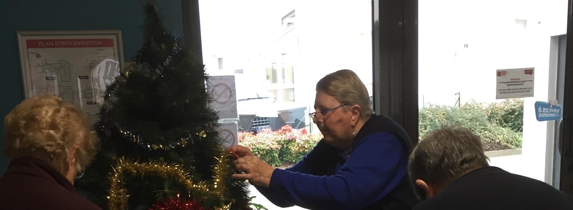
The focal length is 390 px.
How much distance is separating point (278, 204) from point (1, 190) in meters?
0.83

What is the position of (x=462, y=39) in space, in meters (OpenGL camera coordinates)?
(1.02, 0.38, -2.20)

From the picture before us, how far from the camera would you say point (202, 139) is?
1079mm

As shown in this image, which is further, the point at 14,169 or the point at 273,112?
the point at 273,112

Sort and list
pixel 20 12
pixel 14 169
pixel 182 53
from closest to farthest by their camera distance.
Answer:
pixel 14 169 → pixel 182 53 → pixel 20 12

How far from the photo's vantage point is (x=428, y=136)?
1.20m

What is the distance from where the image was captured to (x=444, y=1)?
7.02 ft

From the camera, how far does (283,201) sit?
138 centimetres

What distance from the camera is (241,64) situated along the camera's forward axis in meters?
2.00

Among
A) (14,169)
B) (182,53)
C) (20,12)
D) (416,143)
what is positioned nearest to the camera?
(14,169)

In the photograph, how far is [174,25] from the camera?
167 cm

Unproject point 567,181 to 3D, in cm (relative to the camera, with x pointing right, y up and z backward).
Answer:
(167, -45, -223)

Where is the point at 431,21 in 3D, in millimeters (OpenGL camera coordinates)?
(796, 460, -2107)

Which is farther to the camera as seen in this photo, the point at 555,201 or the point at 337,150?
the point at 337,150

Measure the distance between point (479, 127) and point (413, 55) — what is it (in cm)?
70

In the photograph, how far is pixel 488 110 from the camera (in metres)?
2.28

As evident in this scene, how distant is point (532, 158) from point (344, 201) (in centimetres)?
185

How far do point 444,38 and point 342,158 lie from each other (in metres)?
1.10

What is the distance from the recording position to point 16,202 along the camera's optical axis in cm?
83

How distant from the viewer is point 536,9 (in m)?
2.24

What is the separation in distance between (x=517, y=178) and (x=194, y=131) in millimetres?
864

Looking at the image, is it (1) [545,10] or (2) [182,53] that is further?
(1) [545,10]

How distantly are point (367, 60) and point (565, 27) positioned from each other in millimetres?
1174
